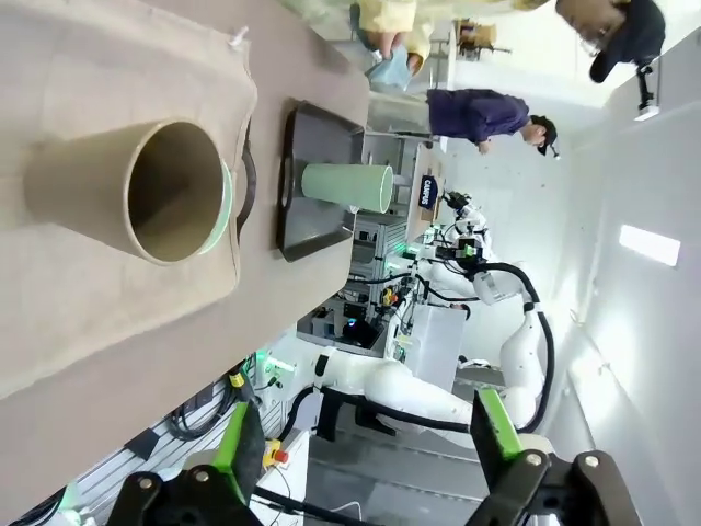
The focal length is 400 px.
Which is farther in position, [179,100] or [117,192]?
[179,100]

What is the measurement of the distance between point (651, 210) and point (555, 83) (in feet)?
5.18

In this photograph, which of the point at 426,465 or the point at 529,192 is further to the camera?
the point at 529,192

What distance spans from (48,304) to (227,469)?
293 mm

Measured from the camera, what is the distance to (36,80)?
21.6 centimetres

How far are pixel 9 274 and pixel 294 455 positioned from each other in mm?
1175

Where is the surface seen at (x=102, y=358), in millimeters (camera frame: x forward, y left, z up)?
(358, 261, -95)

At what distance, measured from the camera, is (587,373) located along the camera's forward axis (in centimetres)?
346.5

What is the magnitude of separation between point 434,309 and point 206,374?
2331mm

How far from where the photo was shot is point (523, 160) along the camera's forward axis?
4.72 metres

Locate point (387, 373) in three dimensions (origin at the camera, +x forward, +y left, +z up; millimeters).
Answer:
(963, -96, -257)

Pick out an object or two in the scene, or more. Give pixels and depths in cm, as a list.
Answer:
- bright rectangular light (650, 242): 262.3 cm

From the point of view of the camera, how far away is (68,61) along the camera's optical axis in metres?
0.24

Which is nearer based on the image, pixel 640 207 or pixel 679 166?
pixel 679 166

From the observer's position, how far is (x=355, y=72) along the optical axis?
89.7 centimetres

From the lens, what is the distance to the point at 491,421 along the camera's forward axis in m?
0.11

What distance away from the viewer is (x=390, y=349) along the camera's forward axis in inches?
101.82

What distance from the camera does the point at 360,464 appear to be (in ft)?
12.61
